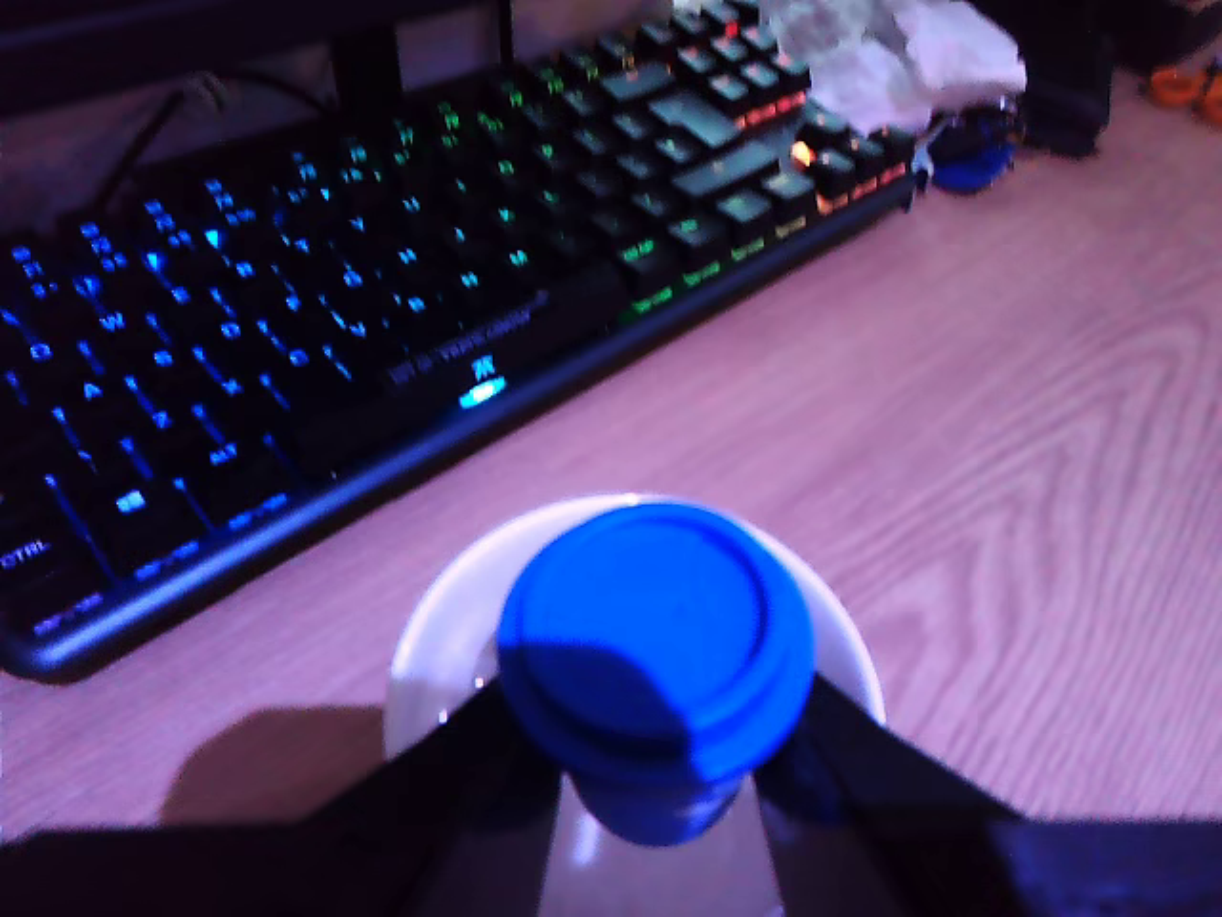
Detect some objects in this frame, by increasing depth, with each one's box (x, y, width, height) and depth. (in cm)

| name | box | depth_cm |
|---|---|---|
| white bowl | [384, 493, 502, 265] | 15.3 |
| black keyboard | [0, 2, 915, 678] | 23.3 |
| blue round object | [934, 143, 82, 52] | 38.8 |
| white crumpled tissue | [762, 0, 263, 132] | 40.7 |

